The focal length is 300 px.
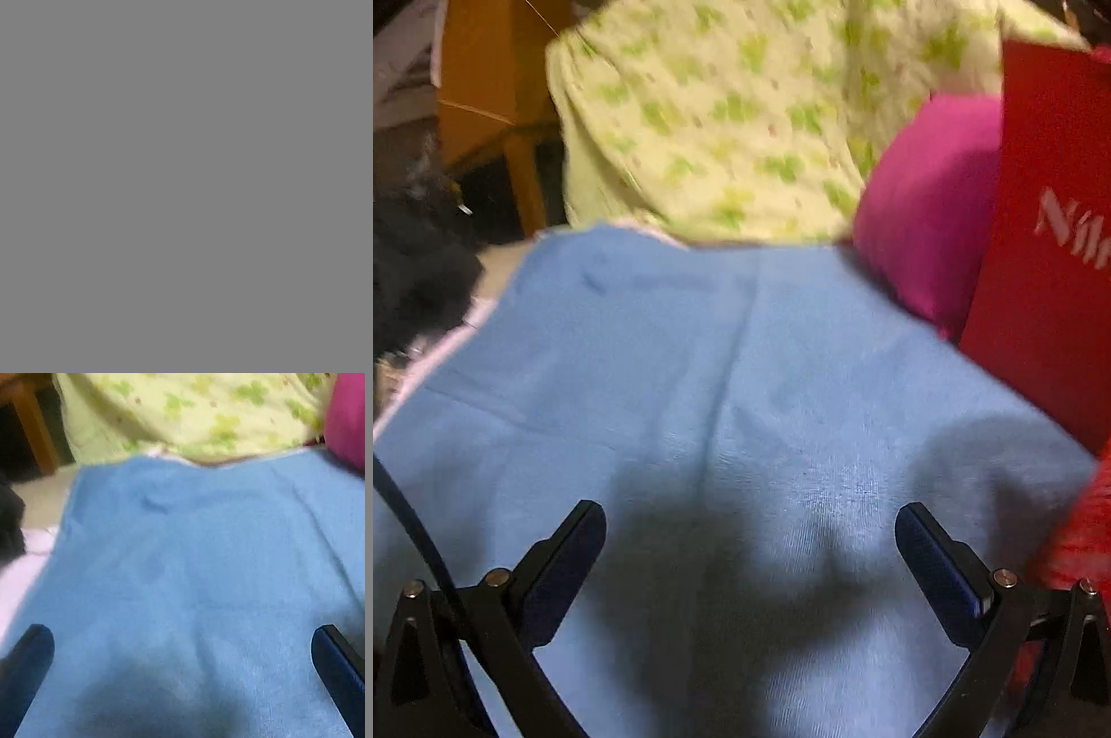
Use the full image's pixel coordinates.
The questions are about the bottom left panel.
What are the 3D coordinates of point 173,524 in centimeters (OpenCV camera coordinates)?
(-1.8, -6.0, 58.6)

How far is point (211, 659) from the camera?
1.071ft

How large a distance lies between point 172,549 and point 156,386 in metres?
0.65

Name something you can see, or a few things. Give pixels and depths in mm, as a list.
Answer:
- blue blanket [205, 571]: 449 mm

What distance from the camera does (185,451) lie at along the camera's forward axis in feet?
2.78

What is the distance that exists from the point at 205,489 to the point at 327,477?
0.901 ft

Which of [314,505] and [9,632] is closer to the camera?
[9,632]

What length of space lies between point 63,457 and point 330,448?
0.91 metres

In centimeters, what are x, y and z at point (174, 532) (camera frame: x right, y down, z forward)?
(-1.5, -4.4, 56.1)

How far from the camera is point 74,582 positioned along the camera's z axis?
1.671ft

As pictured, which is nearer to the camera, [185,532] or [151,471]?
[185,532]

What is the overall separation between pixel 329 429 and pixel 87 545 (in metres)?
0.64

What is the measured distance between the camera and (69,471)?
0.88 meters

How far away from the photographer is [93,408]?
0.98 metres

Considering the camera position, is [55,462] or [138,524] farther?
[55,462]

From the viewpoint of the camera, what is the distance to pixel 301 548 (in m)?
0.42

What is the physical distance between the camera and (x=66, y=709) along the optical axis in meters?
0.31

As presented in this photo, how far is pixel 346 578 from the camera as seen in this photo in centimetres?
34.8
